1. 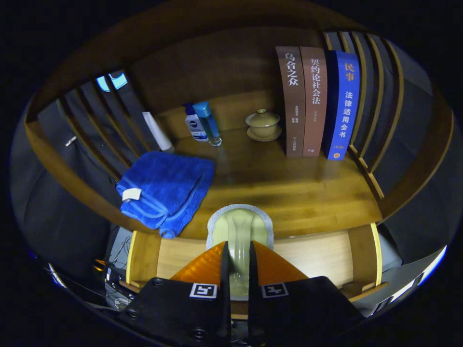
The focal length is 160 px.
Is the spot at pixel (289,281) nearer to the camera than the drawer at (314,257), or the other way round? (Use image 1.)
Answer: the spot at pixel (289,281)
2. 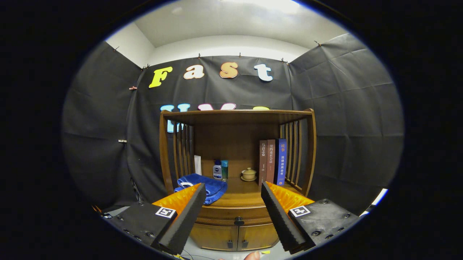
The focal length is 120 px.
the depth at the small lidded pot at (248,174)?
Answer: 59.4 cm
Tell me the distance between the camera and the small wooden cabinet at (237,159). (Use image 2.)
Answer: 69.0 cm
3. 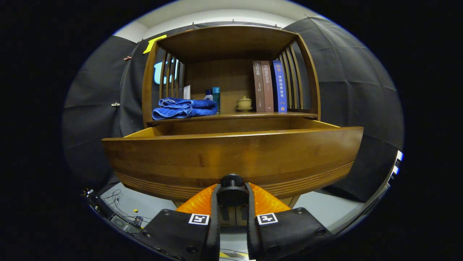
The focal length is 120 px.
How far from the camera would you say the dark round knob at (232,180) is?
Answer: 13.1 cm
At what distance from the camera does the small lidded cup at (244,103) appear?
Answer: 52.3 cm
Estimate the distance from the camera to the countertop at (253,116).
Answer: 28.6 cm
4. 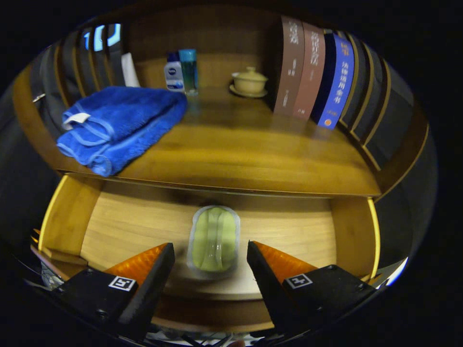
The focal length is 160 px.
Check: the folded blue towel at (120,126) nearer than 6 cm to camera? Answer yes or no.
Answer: no
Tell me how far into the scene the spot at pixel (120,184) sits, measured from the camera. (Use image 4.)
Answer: 25.6 cm
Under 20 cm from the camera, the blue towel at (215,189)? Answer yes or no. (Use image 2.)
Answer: no
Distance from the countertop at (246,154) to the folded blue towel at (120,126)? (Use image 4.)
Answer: 15.2 cm
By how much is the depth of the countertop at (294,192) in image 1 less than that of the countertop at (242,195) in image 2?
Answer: 18.3 cm
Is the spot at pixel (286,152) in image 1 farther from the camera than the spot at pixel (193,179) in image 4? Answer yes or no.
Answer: yes
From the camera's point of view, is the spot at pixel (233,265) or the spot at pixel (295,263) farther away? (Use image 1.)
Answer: the spot at pixel (295,263)
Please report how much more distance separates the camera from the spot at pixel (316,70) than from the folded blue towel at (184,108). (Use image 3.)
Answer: 34.1 cm
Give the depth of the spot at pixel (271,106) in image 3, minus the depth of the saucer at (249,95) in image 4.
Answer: 16.3 cm
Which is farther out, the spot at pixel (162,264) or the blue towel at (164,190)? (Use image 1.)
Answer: the spot at pixel (162,264)
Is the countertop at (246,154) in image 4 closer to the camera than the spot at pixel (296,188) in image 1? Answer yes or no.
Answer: yes
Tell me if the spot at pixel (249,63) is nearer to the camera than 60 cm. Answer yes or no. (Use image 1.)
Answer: yes
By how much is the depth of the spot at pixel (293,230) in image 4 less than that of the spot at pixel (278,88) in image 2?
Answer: 90.1 cm
